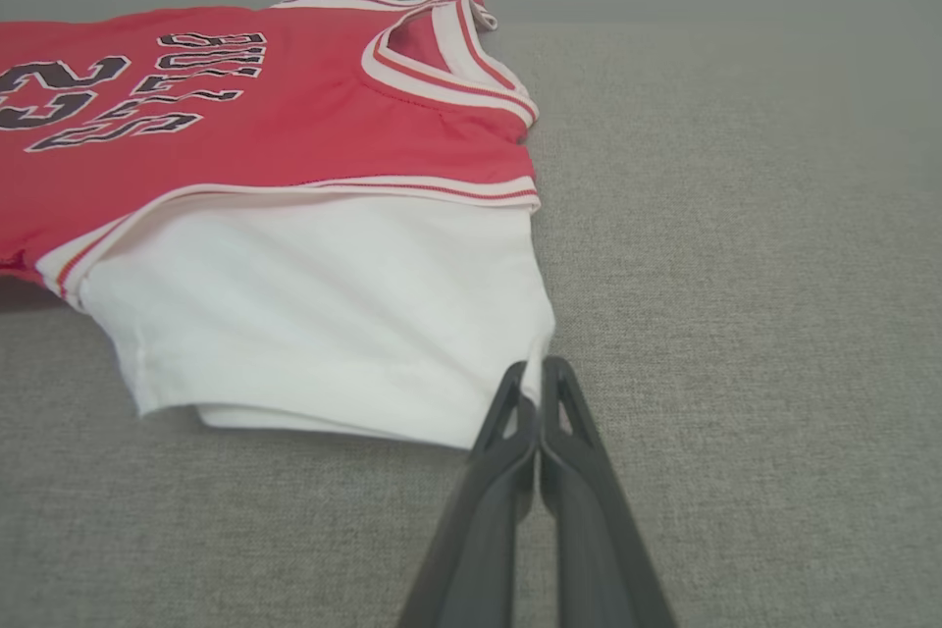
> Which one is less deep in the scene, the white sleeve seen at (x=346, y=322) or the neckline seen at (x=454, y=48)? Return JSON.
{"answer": "white sleeve"}
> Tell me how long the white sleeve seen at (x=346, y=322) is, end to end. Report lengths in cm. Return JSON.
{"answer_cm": 12.9}
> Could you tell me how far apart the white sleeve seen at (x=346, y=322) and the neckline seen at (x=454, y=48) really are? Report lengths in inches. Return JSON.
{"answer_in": 6.6}
